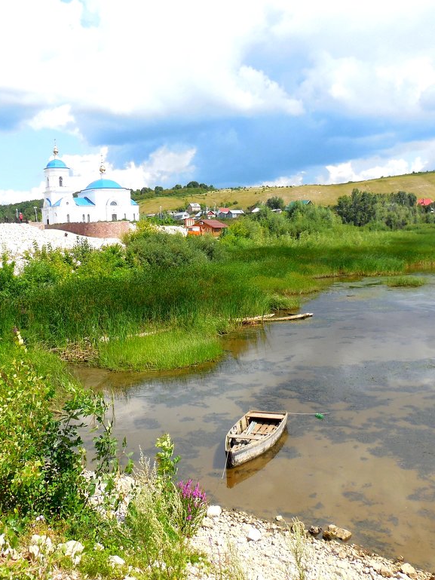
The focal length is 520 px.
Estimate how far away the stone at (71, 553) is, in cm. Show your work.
Endpoints: (58, 545), (79, 562)
Actual span ~ 27.4 cm
Apparent span = sqrt((79 - 58)**2 + (562 - 545)**2) = 27 px
Distance = focal length * actual span / apparent span = 520 * 27.4 / 27 = 527.7 cm
